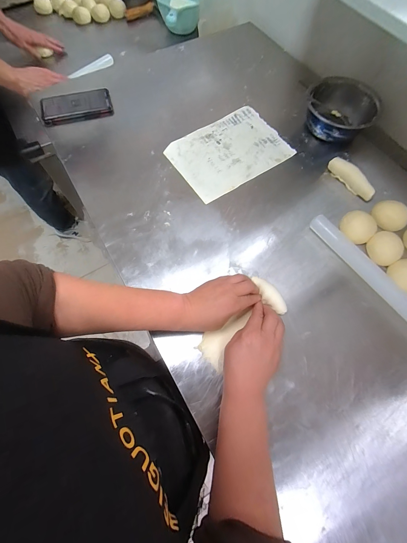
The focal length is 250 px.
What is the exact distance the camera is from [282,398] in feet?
1.245

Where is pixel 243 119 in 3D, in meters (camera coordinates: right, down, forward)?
(0.098, -0.370, 0.603)

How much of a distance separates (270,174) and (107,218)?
0.359m

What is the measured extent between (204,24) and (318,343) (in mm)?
991

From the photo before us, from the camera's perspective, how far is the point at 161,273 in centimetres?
45.3

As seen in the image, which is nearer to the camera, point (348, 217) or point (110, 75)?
point (348, 217)

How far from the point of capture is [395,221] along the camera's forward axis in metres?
0.477

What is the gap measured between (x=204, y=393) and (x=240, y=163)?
0.466m

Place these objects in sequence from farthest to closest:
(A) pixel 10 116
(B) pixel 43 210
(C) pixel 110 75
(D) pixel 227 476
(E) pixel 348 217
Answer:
(B) pixel 43 210 > (A) pixel 10 116 > (C) pixel 110 75 > (E) pixel 348 217 > (D) pixel 227 476

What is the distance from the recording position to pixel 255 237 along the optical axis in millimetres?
478

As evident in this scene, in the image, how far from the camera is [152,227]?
487 millimetres

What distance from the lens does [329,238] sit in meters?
0.465

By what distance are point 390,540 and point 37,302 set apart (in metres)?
0.523

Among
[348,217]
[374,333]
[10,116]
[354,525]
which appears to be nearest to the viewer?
[354,525]

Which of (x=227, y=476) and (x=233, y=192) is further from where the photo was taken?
(x=233, y=192)

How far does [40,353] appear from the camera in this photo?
20.8 centimetres

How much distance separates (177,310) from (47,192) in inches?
40.51

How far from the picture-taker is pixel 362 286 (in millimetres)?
453

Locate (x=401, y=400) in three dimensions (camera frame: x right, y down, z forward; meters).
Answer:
(0.304, 0.198, 0.379)

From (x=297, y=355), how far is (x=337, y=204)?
12.84 inches

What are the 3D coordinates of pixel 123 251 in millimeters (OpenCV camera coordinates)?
(-151, -38, 466)

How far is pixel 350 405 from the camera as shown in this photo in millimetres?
375
